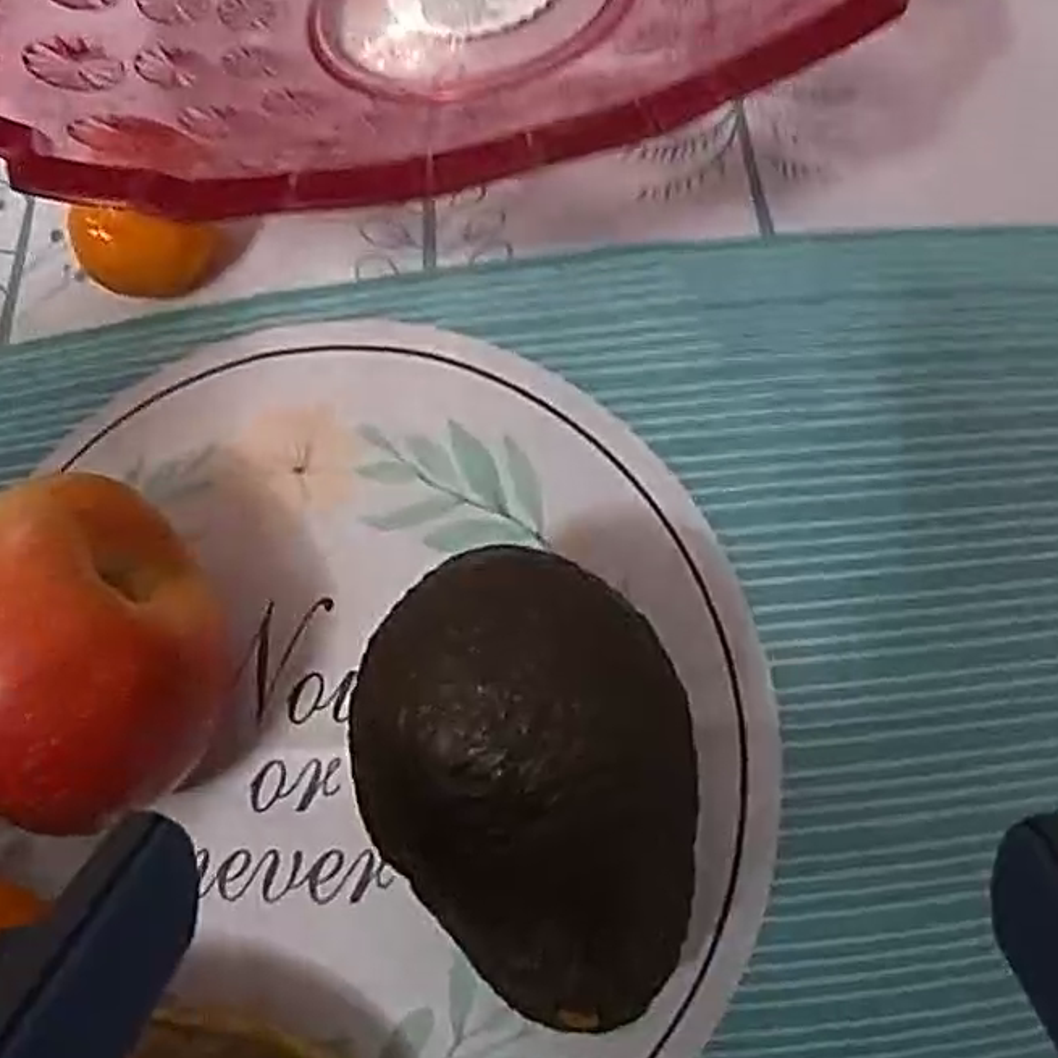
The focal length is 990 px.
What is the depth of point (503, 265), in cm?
22.8
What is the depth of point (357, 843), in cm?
18.9
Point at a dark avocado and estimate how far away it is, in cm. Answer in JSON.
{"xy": [524, 755], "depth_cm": 14.2}
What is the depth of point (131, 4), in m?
0.234
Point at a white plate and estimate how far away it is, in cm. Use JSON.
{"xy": [327, 464], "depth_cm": 21.6}
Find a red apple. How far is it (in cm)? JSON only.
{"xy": [67, 646], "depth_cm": 15.1}
